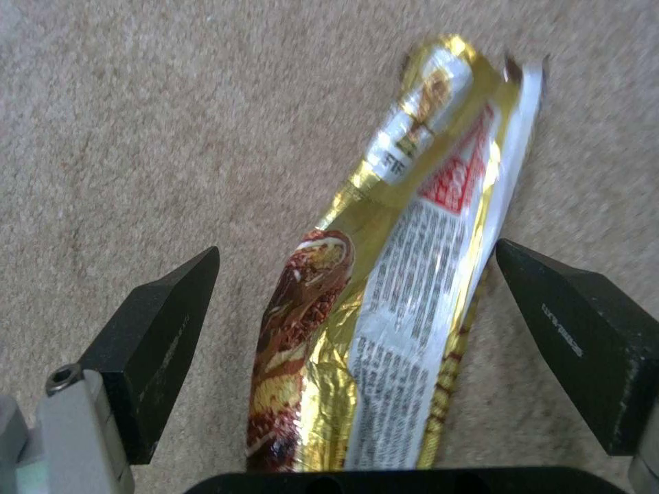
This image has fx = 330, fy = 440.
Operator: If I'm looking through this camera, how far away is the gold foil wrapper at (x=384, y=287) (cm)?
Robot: Around 13 centimeters.
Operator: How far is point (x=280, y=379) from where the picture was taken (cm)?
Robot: 12 centimeters, roughly.
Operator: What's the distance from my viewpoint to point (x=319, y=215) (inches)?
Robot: I'd say 6 inches.
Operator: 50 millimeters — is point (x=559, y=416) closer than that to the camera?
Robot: no
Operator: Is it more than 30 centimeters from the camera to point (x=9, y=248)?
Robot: no
